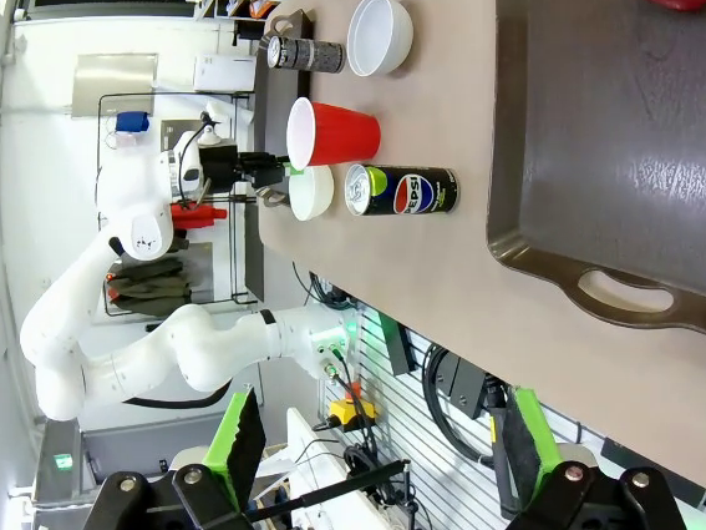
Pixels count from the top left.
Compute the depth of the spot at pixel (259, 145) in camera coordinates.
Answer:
105.8 cm or so.
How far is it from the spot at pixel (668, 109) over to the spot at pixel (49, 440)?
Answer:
About 565.7 cm apart.
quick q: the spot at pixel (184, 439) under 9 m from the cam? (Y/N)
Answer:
Y
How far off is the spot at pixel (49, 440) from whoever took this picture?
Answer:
That's 402.3 cm.
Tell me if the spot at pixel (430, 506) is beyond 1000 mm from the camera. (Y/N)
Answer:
N
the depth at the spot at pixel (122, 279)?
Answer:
Around 403.1 cm.
